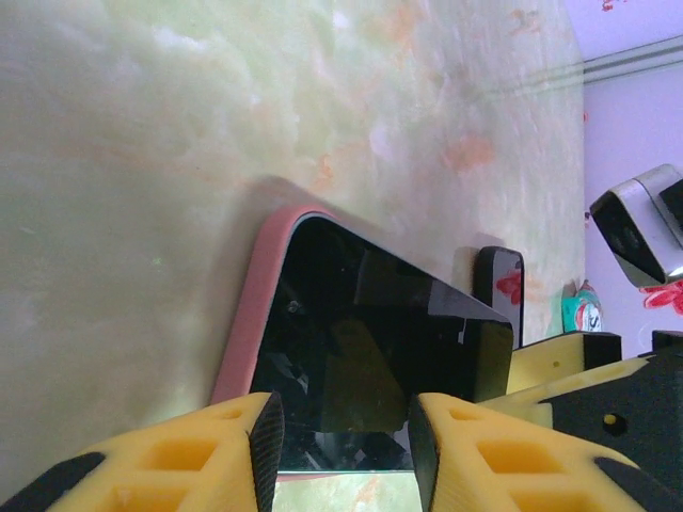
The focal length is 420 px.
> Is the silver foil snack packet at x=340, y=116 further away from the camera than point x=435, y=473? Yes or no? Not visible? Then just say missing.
missing
> I'd like the distance from the camera to point x=210, y=385.
10.6 centimetres
> What's the depth of the phone at x=362, y=352 in this frame? Not visible? Then just say missing.
13.3 centimetres
> Work out how far point x=469, y=382 is from the camera's viewpoint.
19.1 centimetres
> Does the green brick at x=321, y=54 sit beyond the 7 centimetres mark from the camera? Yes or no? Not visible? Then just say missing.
missing
